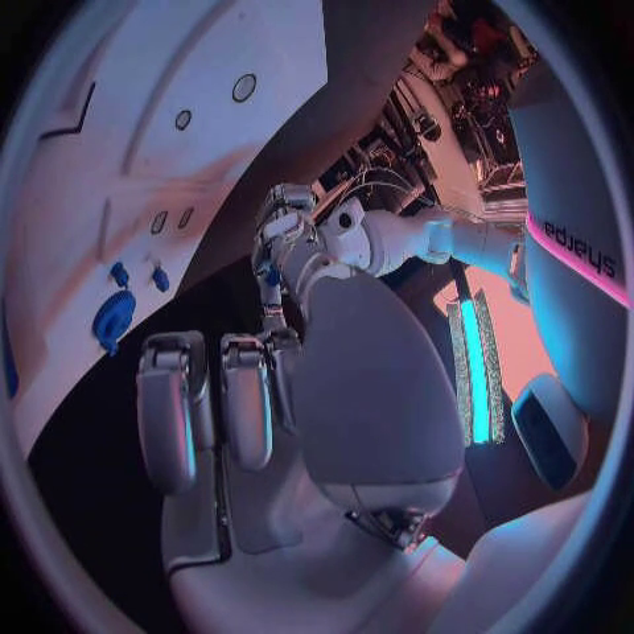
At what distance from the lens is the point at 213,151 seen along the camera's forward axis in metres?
0.113

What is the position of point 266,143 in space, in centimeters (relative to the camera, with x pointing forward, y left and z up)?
(17.2, 5.5, 16.9)

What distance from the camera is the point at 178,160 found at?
8.9cm

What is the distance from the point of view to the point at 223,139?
11.1 centimetres

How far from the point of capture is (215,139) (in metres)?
0.104

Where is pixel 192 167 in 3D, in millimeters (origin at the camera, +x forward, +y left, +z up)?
(107, 99, 100)

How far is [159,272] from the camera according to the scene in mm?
174

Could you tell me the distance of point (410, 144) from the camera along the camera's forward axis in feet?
1.438

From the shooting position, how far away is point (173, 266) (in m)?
0.213

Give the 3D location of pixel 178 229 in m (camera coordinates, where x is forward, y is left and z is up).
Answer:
(0.159, 0.151, 0.080)

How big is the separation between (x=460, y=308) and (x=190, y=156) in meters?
0.708

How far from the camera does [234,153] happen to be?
0.141 m

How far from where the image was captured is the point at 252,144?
0.154 metres
